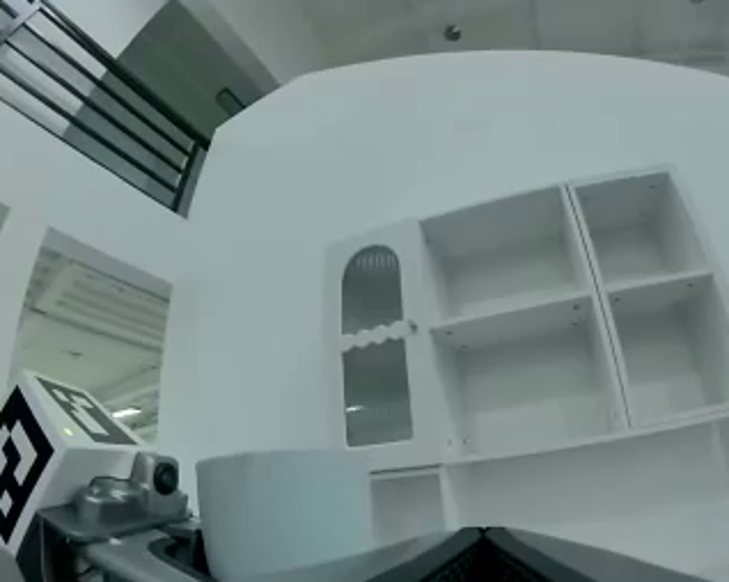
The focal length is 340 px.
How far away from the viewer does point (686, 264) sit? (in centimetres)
From the lens, point (686, 264) is about 62.3 centimetres away.
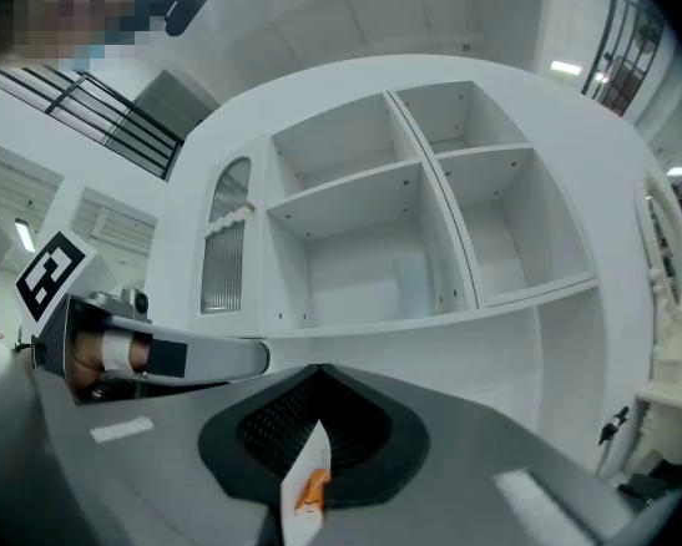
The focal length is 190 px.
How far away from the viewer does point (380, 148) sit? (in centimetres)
From the lens, point (380, 148) is about 64.6 centimetres away.
